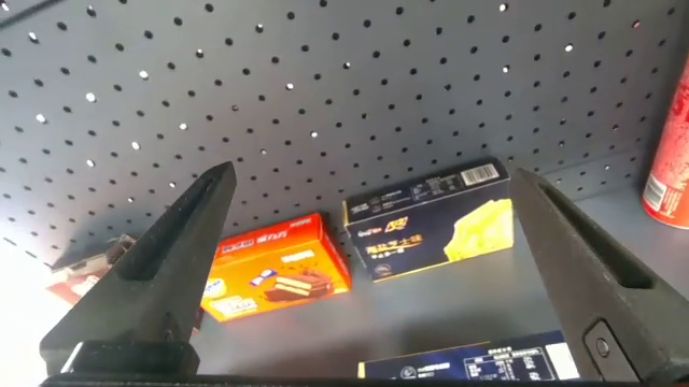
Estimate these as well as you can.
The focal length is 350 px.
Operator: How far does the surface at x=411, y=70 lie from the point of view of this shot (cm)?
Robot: about 29.2 cm
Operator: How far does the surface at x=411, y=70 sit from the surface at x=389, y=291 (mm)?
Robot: about 237 mm
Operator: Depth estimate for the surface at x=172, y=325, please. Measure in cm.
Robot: about 8.2 cm
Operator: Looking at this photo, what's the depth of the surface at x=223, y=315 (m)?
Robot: about 0.428 m
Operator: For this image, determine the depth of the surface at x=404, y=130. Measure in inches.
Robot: about 12.8 in
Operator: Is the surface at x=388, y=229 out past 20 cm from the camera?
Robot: yep
